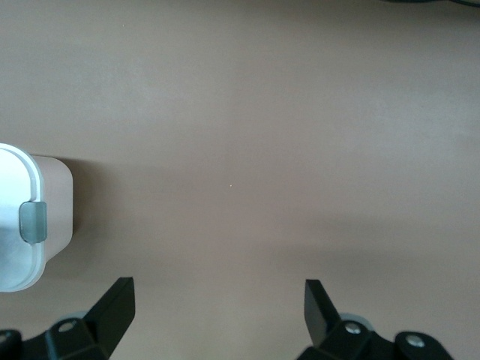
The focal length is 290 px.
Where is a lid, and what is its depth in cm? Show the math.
Pixel: (22, 206)
Opposite edges: (23, 151), (23, 288)
Span in pixels = 288 - 151 = 137 px
Physical span ~ 22.5 cm
Depth = focal length * physical span / span in pixels = 290 * 22.5 / 137 = 47.6 cm
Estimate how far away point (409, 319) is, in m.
0.64
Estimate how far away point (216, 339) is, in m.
0.64
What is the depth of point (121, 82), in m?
0.57
